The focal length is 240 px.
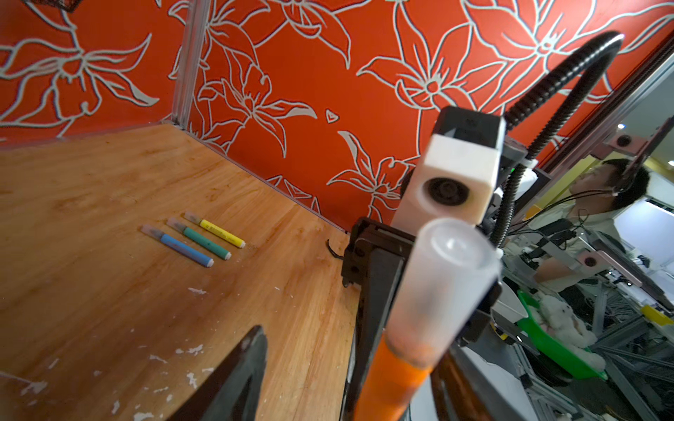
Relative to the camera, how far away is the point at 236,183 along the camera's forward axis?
66.0 centimetres

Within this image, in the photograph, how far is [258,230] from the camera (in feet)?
1.879

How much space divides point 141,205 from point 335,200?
0.505m

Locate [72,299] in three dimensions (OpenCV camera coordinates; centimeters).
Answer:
(-35.9, 12.1, 31.5)

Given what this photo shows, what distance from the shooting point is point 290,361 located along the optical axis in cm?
39.0

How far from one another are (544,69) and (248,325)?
819 mm

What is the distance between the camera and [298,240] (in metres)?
0.614

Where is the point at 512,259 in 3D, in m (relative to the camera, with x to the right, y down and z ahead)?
(0.878, 0.276, 1.221)

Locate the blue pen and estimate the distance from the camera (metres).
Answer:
(186, 249), 0.433 metres

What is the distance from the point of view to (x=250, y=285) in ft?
1.493

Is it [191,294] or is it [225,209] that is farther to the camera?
[225,209]

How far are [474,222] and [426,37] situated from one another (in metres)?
0.624

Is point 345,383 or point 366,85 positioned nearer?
point 345,383

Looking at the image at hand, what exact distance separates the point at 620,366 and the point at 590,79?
12.733ft

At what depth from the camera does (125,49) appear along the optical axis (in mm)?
541

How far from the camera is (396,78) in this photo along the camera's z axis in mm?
625

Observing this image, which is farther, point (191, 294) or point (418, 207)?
point (191, 294)

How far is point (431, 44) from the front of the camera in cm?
58.1
